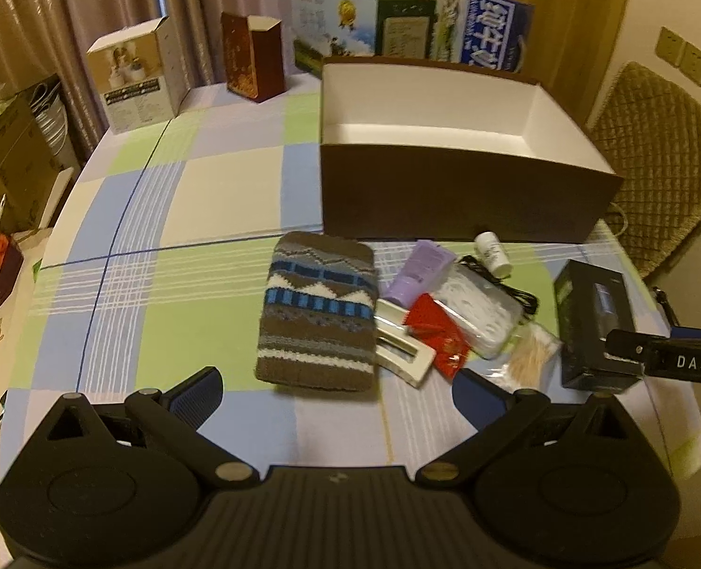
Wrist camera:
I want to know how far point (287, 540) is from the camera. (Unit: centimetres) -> Its depth is about 4.2 cm.
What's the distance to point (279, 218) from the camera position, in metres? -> Maybe 0.391 m.
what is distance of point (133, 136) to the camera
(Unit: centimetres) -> The depth is 49.8 cm.
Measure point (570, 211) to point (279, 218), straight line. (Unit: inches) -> Straight line: 13.2 in.
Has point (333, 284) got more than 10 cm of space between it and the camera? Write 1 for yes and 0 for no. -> 1
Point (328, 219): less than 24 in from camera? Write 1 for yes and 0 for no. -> 1
